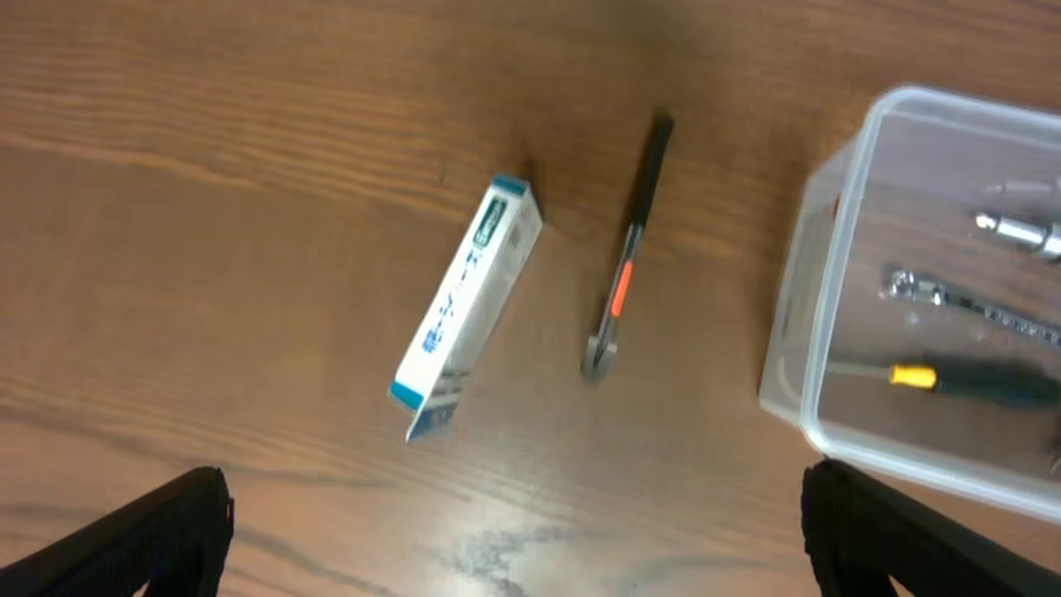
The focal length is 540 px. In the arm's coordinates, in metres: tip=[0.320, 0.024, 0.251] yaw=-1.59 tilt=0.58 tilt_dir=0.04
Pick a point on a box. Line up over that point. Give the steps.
Box: pixel (491, 256)
Where the gripper would land: (546, 399)
Offset right in the picture ~ -0.030 m
Offset up in the picture ~ 0.079 m
Picture right, in the arm's axes = (cos(yaw), sin(yaw)) = (cos(-1.59), sin(-1.59)) = (-0.019, -1.000)
Picture up, in the arm's axes = (-sin(yaw), cos(yaw)) = (1.000, -0.019)
Move = offset right * picture right + offset up * picture up = -0.030 * (-0.019, -1.000) + 0.079 * (1.000, -0.019) = (0.080, 0.028) m
Goal = tip + move = (0.320, 0.024) + (0.080, 0.028) = (0.400, 0.052) m
Distance to move = sqrt(0.080**2 + 0.028**2) = 0.085 m
Lined up to begin with (within 0.02 m)? 0.085 >= 0.02, so no
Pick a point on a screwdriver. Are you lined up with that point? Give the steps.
Screwdriver: pixel (1012, 383)
Where the gripper would land: (546, 399)
Offset right in the picture ~ 0.296 m
Offset up in the picture ~ 0.014 m
Picture right, in the arm's axes = (cos(yaw), sin(yaw)) = (cos(-1.59), sin(-1.59)) = (-0.019, -1.000)
Picture up, in the arm's axes = (-sin(yaw), cos(yaw)) = (1.000, -0.019)
Move = offset right * picture right + offset up * picture up = 0.296 * (-0.019, -1.000) + 0.014 * (1.000, -0.019) = (0.008, -0.296) m
Goal = tip + move = (0.320, 0.024) + (0.008, -0.296) = (0.328, -0.272) m
Distance to move = sqrt(0.008**2 + (-0.296)**2) = 0.296 m
Lined up (within 0.02 m)? 0.296 >= 0.02, so no
